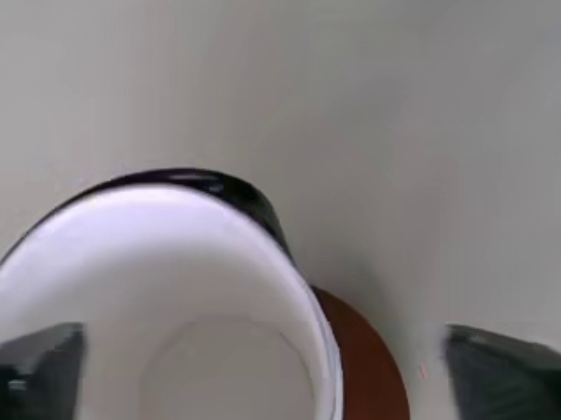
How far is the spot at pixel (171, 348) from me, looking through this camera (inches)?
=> 9.1 inches
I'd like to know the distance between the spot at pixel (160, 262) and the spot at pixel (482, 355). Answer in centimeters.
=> 8.0 centimeters
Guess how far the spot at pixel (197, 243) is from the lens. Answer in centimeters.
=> 15.0 centimeters
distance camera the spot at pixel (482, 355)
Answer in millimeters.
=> 95 millimeters
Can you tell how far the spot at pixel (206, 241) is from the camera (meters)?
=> 0.149 meters
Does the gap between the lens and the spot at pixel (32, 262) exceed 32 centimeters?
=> No
